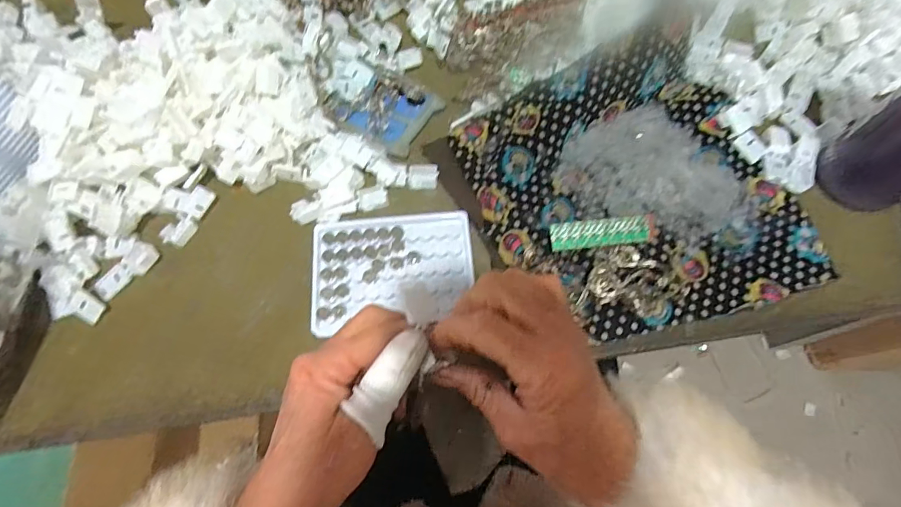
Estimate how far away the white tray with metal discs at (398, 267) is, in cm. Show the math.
Opposite edges: (311, 273), (474, 273)
Physical size ≈ 13.5 cm
Size in the image = 474 - 311 = 163 px
Focal length ≈ 460 px
Depth = focal length · physical size / size in the image = 460 · 13.5 / 163 = 38.1 cm
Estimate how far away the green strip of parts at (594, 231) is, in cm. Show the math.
Opposite edges: (549, 238), (653, 227)
Physical size ≈ 8.8 cm
Size in the image = √((653 - 549)² + (238 - 227)²) = 105 px
Depth = focal length · physical size / size in the image = 460 · 8.8 / 105 = 38.6 cm
